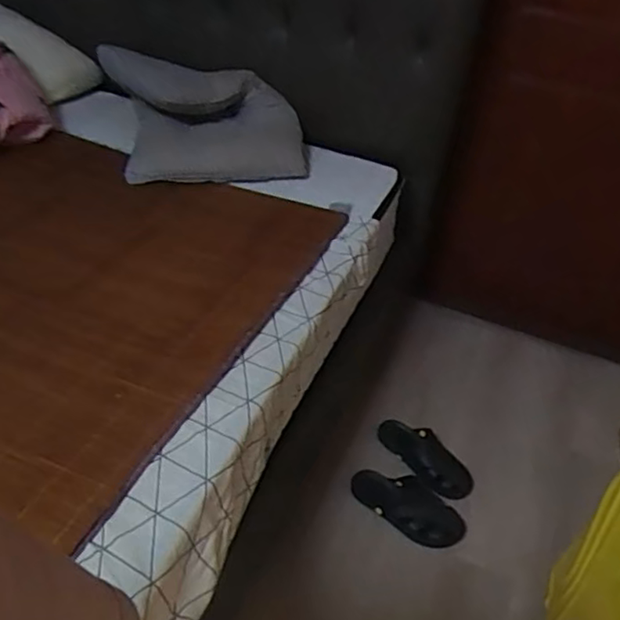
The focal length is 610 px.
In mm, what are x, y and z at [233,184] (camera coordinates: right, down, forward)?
(-164, -269, 1300)

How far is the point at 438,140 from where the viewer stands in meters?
1.740

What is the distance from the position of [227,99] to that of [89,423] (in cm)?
77.8

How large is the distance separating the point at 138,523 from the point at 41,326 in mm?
391

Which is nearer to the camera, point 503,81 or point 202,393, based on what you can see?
point 202,393

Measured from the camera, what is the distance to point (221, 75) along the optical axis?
1319 millimetres

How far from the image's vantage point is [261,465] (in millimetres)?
896

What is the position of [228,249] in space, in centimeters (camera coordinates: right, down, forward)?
(-15.1, -11.2, 111.8)

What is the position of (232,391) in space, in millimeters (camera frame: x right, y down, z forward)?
(-112, 117, 875)

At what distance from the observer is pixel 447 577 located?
1200 millimetres

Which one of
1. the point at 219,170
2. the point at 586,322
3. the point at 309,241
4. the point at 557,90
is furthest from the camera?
the point at 586,322

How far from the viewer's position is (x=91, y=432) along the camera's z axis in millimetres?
814

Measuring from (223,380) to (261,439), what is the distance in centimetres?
10.2

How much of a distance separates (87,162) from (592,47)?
123.8cm

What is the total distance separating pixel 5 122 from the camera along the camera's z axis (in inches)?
48.42

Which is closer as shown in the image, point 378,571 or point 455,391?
point 378,571

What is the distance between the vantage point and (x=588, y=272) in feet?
5.847

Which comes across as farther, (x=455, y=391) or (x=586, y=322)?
(x=586, y=322)

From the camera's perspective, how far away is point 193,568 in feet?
2.429

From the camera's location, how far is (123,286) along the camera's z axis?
3.353ft

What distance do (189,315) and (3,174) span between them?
57.9 cm

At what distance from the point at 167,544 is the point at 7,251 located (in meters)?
0.620

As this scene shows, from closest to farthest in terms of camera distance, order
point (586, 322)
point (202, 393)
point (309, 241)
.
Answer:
point (202, 393) < point (309, 241) < point (586, 322)
